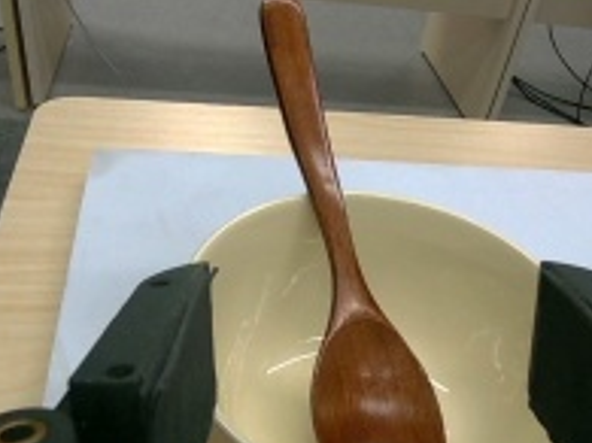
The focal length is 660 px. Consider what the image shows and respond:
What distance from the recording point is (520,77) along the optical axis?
2.20m

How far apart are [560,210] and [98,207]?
248 mm

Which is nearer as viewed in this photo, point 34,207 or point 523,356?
point 523,356

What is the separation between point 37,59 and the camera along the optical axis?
1635mm

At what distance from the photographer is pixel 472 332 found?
0.750ft

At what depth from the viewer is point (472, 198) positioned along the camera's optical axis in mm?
365

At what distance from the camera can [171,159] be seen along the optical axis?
359 mm

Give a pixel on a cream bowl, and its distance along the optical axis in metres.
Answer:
(286, 341), 0.231 metres

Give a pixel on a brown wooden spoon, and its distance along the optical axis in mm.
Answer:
[368,402], 195 mm

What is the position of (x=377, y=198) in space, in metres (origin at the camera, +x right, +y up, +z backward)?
(0.029, 0.008, -0.229)

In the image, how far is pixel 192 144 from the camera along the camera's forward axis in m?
0.41

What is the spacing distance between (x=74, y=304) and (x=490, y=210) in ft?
0.72

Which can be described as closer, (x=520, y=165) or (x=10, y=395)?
(x=10, y=395)

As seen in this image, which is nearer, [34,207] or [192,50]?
[34,207]

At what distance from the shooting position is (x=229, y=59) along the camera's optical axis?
2060mm

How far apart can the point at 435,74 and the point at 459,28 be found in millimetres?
201

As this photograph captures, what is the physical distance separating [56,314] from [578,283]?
0.24m

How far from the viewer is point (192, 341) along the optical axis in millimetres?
88

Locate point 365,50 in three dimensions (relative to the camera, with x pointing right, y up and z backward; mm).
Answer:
(240, 579, -2270)
